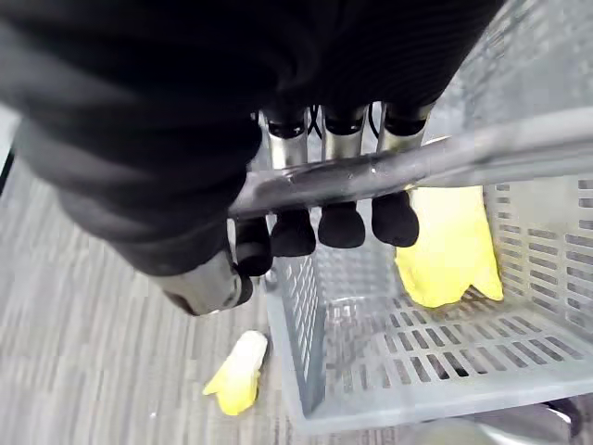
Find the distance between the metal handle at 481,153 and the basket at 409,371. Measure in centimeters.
approximately 21.0 cm
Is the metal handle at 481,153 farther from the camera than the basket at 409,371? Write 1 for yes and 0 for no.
0
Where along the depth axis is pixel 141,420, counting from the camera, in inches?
approximately 29.0 in
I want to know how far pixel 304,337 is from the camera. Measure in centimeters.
approximately 23.4 cm
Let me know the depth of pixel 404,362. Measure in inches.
approximately 9.6 in
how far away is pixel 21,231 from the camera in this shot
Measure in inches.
approximately 48.7 in
